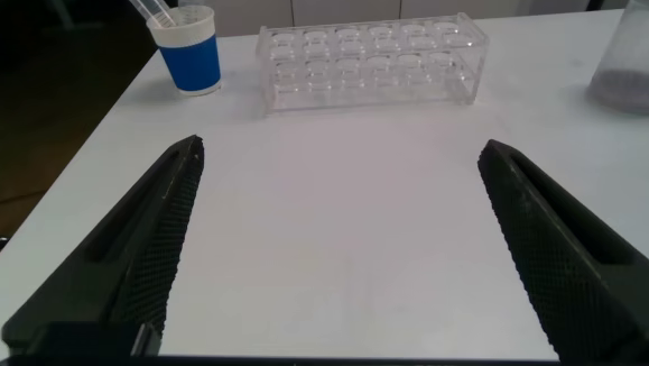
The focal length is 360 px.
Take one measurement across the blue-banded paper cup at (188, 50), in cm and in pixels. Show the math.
True size ≈ 8.9 cm
Edges: (182, 25), (200, 94)
Size in the image = √((200 - 182)² + (94 - 25)²) = 71 px
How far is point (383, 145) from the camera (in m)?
0.360
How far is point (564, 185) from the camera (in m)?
0.303
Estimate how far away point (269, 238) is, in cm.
28.2
